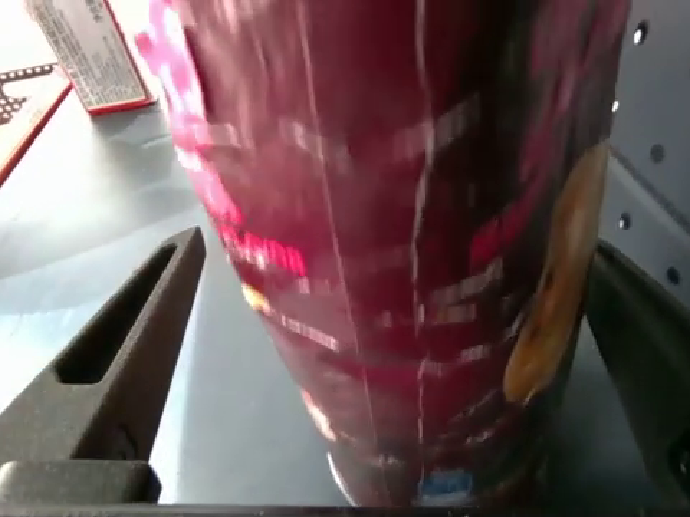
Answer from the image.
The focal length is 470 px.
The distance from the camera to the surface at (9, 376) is 8.0 in.
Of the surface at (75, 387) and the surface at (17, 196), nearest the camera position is the surface at (75, 387).
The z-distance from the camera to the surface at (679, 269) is 5.2 in.
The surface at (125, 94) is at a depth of 13.9 in.
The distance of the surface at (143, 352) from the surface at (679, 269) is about 5.5 in.
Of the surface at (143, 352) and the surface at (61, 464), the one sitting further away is the surface at (143, 352).
